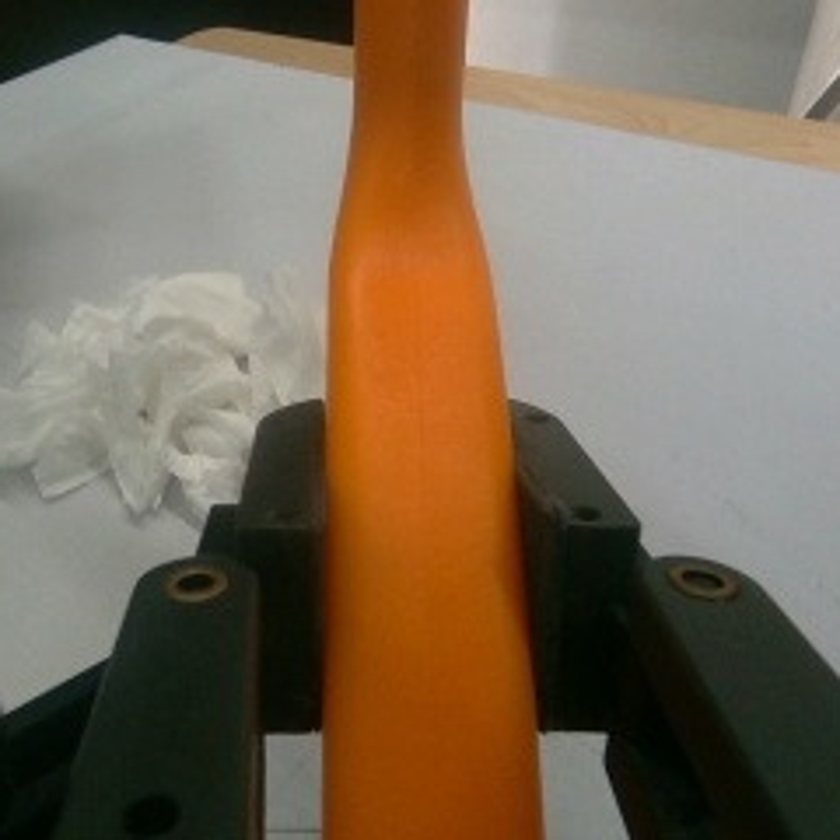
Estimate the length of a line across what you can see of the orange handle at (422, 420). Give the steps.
Actual size ~ 2.1 cm
Opposite edges: (329, 423), (504, 418)
Apparent size = sqrt((504 - 329)**2 + (423 - 418)**2) = 175 px
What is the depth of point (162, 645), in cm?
6.2
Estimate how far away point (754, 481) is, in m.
0.223
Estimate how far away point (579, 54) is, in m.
1.688
